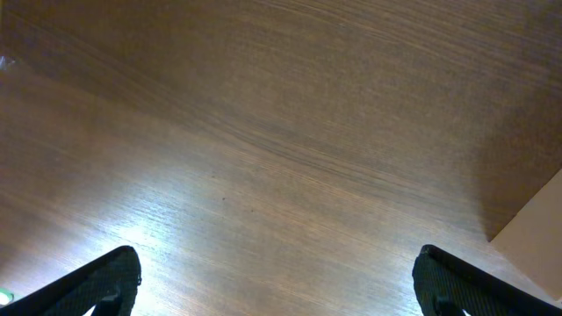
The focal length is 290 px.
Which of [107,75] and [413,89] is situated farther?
[107,75]

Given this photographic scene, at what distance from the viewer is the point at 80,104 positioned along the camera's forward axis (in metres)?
0.391

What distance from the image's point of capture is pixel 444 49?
30.6cm

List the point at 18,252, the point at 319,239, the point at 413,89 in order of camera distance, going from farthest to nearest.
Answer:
the point at 18,252 > the point at 319,239 > the point at 413,89

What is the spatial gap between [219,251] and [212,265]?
26 mm

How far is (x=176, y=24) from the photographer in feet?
1.142

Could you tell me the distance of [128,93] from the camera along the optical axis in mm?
376

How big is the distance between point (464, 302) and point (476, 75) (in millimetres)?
313

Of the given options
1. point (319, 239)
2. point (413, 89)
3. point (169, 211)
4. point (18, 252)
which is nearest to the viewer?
point (413, 89)

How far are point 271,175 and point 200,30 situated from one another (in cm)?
19.9

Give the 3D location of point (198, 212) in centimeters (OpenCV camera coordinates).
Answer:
(-11.6, 7.5, 39.3)

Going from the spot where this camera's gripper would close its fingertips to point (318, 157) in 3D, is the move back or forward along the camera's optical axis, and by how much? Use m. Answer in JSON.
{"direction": "forward", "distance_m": 0.256}

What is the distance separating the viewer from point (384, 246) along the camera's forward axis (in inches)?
14.15

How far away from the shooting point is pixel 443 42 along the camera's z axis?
30.5cm

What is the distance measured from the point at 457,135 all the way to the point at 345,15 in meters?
0.185

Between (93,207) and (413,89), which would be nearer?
(413,89)

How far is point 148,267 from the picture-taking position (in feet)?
1.394

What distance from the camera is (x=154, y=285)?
430 mm

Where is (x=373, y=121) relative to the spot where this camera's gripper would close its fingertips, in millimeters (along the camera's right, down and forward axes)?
(108, -77, 238)

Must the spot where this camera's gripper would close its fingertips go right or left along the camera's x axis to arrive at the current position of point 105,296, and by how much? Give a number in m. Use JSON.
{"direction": "left", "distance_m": 0.047}

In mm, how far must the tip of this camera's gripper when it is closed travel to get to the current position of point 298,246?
296

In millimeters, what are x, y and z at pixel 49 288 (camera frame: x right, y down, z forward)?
(-54, 30, 65)

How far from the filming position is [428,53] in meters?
0.310

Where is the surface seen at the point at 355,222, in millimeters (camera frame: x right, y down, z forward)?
(92, 81, 360)

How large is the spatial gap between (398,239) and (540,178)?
0.552 ft

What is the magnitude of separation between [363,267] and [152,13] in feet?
1.371

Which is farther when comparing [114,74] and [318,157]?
[114,74]
